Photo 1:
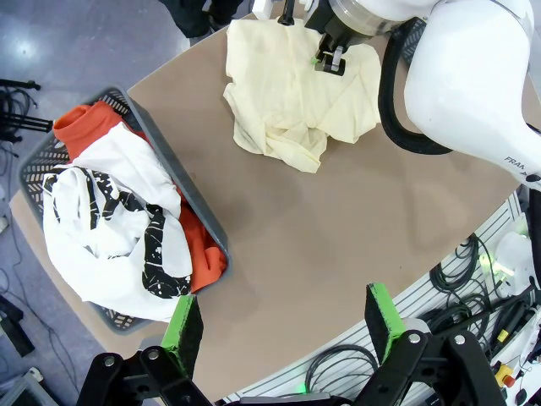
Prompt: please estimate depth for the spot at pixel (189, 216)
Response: 412 mm

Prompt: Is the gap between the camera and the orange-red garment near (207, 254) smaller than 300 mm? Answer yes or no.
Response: no

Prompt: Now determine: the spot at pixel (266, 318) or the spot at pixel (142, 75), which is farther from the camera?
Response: the spot at pixel (142, 75)

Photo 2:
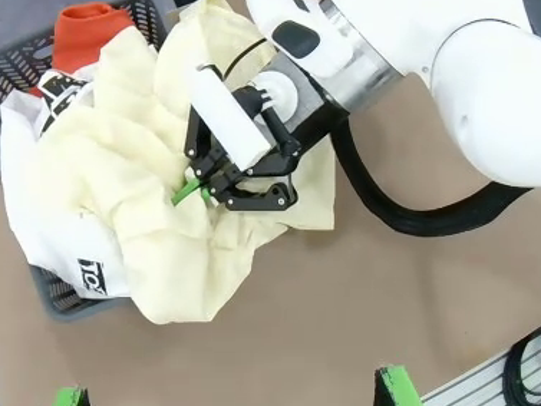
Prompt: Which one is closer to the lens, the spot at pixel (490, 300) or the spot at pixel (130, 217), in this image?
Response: the spot at pixel (130, 217)

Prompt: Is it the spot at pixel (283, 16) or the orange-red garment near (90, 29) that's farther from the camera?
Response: the orange-red garment near (90, 29)

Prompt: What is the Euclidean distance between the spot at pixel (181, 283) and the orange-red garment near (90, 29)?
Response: 282 mm

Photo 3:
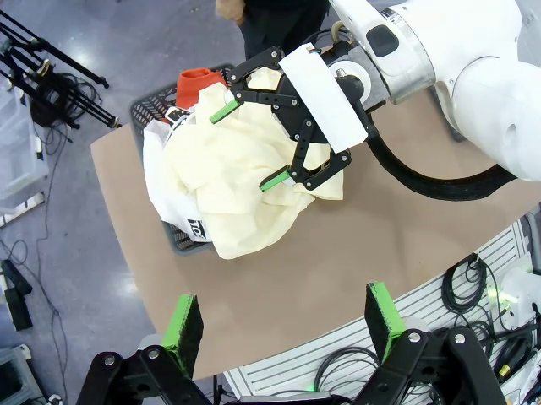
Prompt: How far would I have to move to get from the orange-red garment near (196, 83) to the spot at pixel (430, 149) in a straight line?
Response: 533 mm

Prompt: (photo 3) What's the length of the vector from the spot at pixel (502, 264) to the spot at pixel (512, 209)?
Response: 242 mm

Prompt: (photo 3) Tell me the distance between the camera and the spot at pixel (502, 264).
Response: 767 mm

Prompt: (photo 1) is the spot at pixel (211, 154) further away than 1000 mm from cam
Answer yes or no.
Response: no

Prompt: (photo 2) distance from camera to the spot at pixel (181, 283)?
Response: 438 mm

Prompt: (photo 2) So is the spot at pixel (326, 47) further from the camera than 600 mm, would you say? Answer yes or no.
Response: no

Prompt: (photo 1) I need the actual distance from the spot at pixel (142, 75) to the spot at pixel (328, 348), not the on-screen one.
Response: 1342 mm

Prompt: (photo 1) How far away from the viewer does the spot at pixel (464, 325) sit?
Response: 712 mm

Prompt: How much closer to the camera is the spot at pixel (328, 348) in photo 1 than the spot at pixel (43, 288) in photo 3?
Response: 723 mm

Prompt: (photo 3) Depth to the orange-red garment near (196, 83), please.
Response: 505 mm

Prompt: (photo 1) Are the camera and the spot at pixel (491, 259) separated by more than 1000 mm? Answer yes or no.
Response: no

